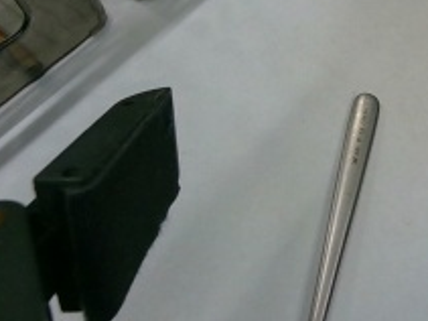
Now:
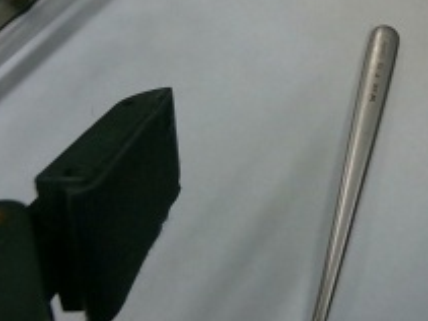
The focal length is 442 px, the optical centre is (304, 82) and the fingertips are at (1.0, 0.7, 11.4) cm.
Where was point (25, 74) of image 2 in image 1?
[34, 135]
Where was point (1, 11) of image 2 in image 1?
[16, 78]
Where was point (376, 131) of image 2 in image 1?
[358, 191]
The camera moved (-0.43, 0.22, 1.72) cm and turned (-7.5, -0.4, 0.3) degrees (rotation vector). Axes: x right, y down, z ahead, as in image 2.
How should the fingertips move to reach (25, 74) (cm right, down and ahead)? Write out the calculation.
Same point in image 1: (34, 135)
Lens distortion: small
With the camera's turn undone = (34, 135) rotated by (7.5, 0.4, -0.3) degrees = (40, 78)
Shift in x = 40 - 25 = 15 px
Pixels from centre = 40 - 304 = -264 px
Depth = (focal length * move right - pixels from centre * move ahead) / shift = (442 * (-0.43) - (-264) * 1.72) / 15 = (-190.06 - (-454.08)) / 15 = 264.02 / 15 = 17.6 cm
Right of the camera = (x - centre x) * depth / focal length = (25 - 304) * 17.6 / 442 = -11.1 cm
Down from the camera = (y - centre y) * depth / focal length = (74 - 82) * 17.6 / 442 = -0.3 cm
Offset = (right, down, depth) - fingertips = (-11.1, -0.3, 17.6) - (1.0, 0.7, 11.4) = (-12.1, -1.0, 6.2) cm
If I closed now, would that point be between the fingertips? no
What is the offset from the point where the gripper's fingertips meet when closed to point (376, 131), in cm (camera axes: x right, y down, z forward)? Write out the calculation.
Same point in image 1: (358, 191)
Lens distortion: small
With the camera's turn undone = (358, 191) rotated by (7.5, 0.4, -0.3) degrees = (360, 131)
Shift in x = 360 - 376 = -16 px
Pixels from centre = 360 - 304 = 56 px
Depth = (focal length * move right - pixels from centre * move ahead) / shift = (442 * (-0.43) - 56 * 1.72) / (-16) = (-190.06 - 96.32) / (-16) = -286.38 / (-16) = 17.9 cm
Right of the camera = (x - centre x) * depth / focal length = (376 - 304) * 17.9 / 442 = 2.9 cm
Down from the camera = (y - centre y) * depth / focal length = (131 - 82) * 17.9 / 442 = 2.0 cm
Offset = (right, down, depth) - fingertips = (2.9, 2.0, 17.9) - (1.0, 0.7, 11.4) = (1.9, 1.3, 6.5) cm
If I closed now, would that point be between the fingertips? no
